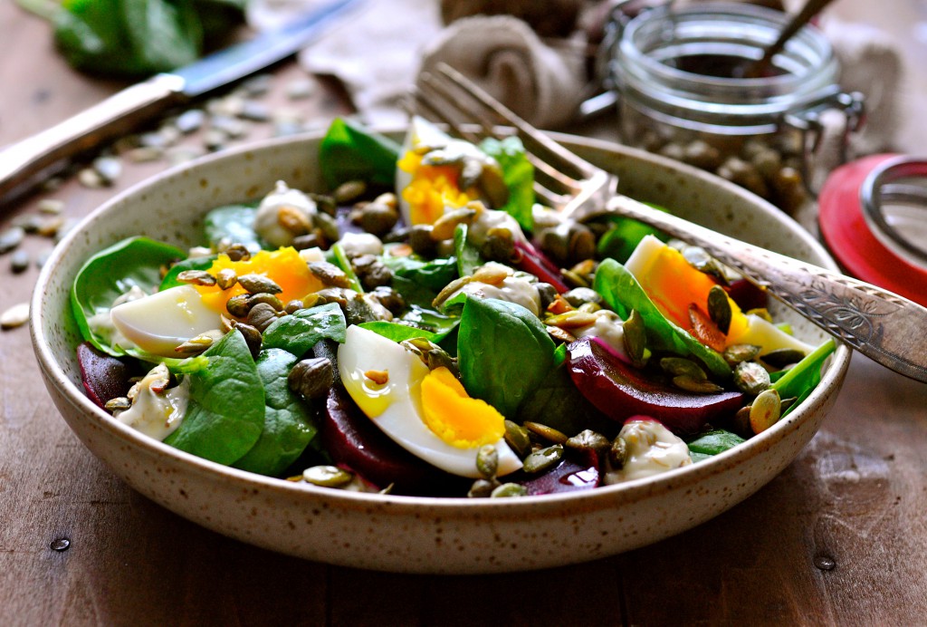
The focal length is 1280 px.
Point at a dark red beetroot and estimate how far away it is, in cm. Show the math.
Position in the image: (642, 391)
Endpoints: (568, 363), (729, 414)
Size in pixels = sqrt((729 - 568)^2 + (414 - 363)^2) = 169 px
Physical size: about 4.5 cm
Depth = focal length * physical size / size in pixels = 1280 * 4.5 / 169 = 34.1 cm
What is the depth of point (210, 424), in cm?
32.3
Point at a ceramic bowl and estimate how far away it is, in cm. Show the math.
Position in the image: (415, 518)
Endpoints: (43, 362), (810, 435)
Size in pixels = sqrt((810 - 43)^2 + (435 - 362)^2) = 770 px
Physical size: about 18.4 cm
Depth = focal length * physical size / size in pixels = 1280 * 18.4 / 770 = 30.6 cm
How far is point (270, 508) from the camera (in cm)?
29.6
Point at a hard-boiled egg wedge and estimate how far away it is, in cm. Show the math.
Position in the image: (205, 302)
Endpoints: (122, 333), (306, 265)
Size in pixels = sqrt((306 - 122)^2 + (333 - 265)^2) = 196 px
Physical size: about 5.5 cm
Depth = focal length * physical size / size in pixels = 1280 * 5.5 / 196 = 35.9 cm
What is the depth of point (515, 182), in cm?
42.5
